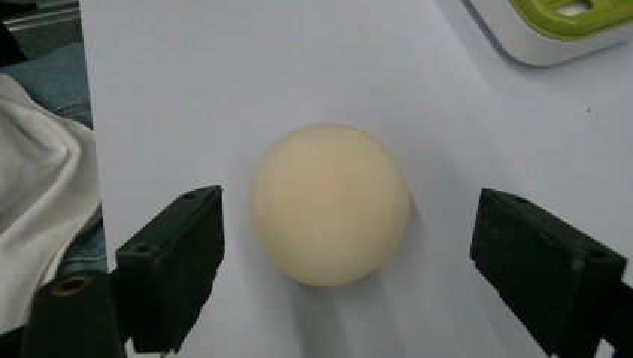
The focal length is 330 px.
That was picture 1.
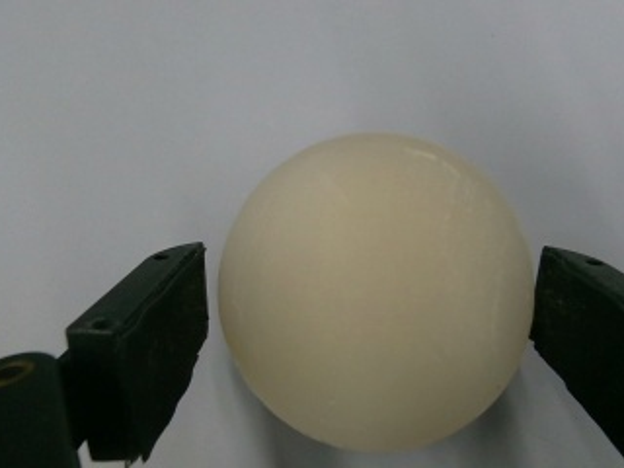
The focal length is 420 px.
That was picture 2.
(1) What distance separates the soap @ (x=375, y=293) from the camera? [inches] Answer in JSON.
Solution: {"estimate_in": 3.1}
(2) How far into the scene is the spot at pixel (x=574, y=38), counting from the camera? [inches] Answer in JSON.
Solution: {"estimate_in": 4.9}
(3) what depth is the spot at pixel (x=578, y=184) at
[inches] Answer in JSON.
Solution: {"estimate_in": 4.6}
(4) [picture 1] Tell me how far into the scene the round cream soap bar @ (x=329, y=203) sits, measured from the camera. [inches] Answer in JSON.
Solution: {"estimate_in": 4.8}
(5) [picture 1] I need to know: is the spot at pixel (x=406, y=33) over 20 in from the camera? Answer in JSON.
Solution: {"estimate": false}
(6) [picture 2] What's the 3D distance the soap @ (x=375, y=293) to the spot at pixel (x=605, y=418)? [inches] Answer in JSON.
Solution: {"estimate_in": 1.8}
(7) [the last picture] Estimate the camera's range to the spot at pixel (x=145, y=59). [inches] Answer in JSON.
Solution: {"estimate_in": 5.2}
